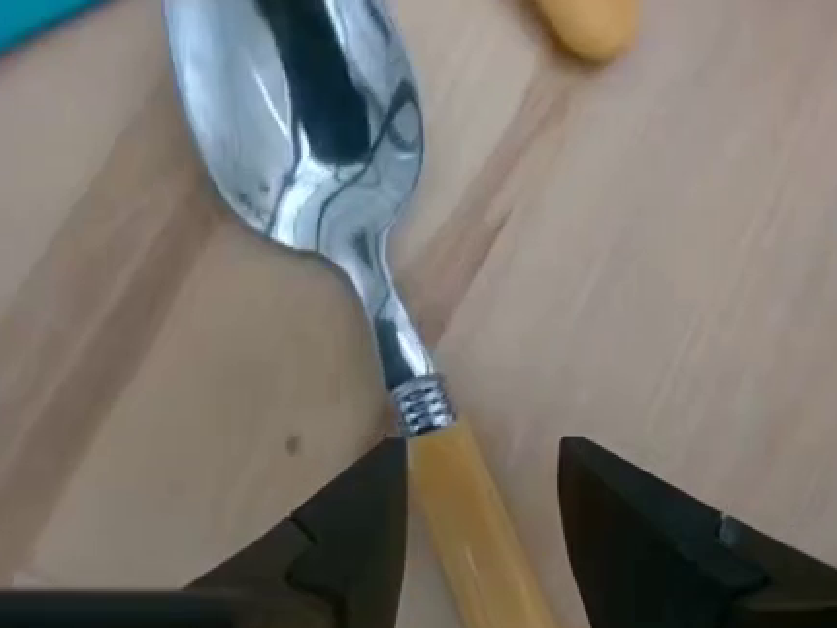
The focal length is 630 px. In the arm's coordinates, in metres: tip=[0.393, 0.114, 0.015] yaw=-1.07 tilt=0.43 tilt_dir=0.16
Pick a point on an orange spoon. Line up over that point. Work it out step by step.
Orange spoon: at (379, 331)
Going straight down, the gripper lands at: (468, 454)
Gap right in the picture ≈ -0.017 m
Gap up in the picture ≈ 0.023 m
Picture right, in the arm's axes = (cos(yaw), sin(yaw)) = (cos(-1.07), sin(-1.07)) = (0.480, -0.877)
Picture up, in the arm's axes = (-sin(yaw), cos(yaw)) = (0.877, 0.480)
Move = gap right × picture right + gap up × picture up = -0.017 × (0.480, -0.877) + 0.023 × (0.877, 0.480) = (0.012, 0.026) m
Target = tip + move = (0.393, 0.114) + (0.012, 0.026) = (0.405, 0.140) m
Length of the move = √(0.012² + 0.026²) = 0.029 m
Already lined up (within 0.02 m)? 0.029 ≥ 0.02, so no
